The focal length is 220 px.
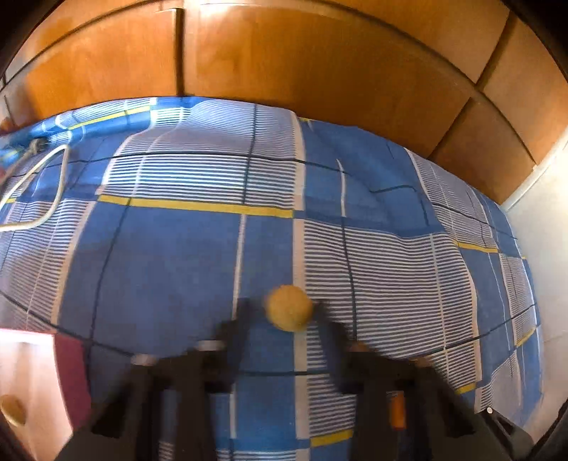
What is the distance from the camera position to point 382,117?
0.235 metres

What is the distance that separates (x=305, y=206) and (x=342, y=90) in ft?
0.569

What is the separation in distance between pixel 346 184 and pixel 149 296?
0.562 ft

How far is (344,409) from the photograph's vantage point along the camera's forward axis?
104 millimetres

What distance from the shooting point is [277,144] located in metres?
0.175

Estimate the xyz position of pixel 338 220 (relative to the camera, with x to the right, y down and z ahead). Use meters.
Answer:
(0.045, -0.021, 0.167)

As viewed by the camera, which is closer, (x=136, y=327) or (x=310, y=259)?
(x=136, y=327)

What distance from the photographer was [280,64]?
179 mm

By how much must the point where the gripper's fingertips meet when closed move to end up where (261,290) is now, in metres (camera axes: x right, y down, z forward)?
(-0.012, -0.008, 0.002)

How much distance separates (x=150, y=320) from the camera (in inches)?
4.25

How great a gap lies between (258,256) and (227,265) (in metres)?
0.022

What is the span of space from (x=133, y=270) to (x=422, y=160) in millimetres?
338

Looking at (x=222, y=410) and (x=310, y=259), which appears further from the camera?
(x=310, y=259)

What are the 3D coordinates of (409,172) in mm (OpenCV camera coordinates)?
(148, -87, 211)

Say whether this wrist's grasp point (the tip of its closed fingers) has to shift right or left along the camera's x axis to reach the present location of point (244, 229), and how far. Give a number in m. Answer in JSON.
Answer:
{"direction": "left", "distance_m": 0.026}

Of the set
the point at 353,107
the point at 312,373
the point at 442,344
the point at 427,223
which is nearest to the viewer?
the point at 312,373

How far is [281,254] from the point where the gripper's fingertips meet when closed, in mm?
34

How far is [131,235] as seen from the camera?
0.423 feet

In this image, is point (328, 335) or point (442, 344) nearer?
point (328, 335)

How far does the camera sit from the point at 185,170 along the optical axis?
156 millimetres

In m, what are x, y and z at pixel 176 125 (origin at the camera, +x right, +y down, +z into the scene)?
(-0.115, -0.133, 0.192)

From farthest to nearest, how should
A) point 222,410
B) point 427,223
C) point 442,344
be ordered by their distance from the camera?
point 427,223 > point 442,344 > point 222,410

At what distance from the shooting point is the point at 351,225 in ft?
0.551

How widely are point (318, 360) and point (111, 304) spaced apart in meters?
0.136

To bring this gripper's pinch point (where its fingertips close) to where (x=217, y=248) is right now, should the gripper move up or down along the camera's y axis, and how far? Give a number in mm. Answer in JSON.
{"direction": "up", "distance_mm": 34}

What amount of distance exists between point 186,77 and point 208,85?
32mm

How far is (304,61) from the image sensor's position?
17.6cm
